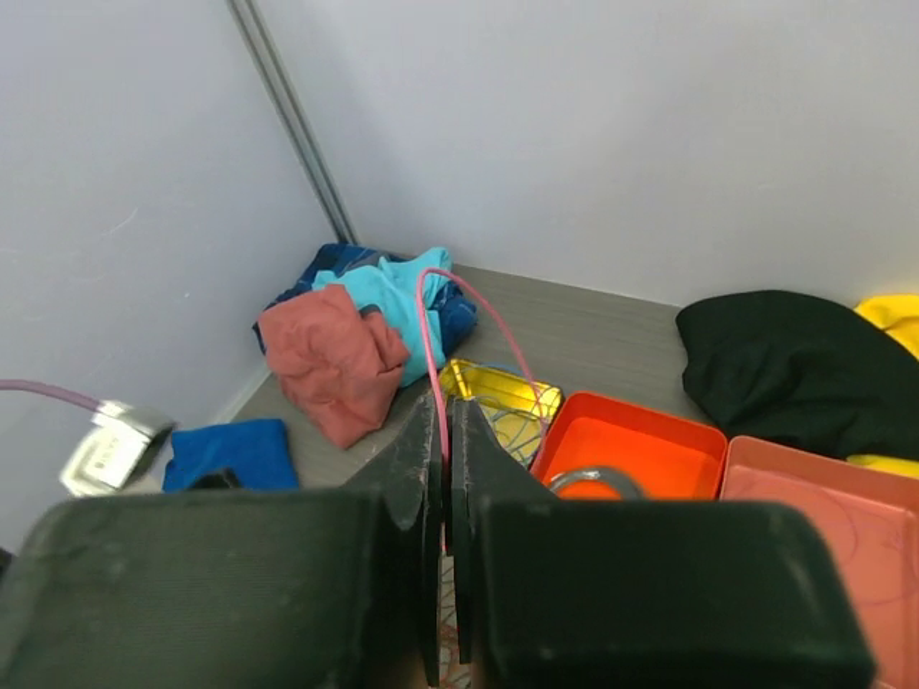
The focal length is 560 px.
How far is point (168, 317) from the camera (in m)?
0.793
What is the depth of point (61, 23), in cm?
60.0
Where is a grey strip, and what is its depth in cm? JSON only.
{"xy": [305, 147], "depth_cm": 91.0}
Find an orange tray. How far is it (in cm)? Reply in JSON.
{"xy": [671, 455], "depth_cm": 65.5}
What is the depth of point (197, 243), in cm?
80.5
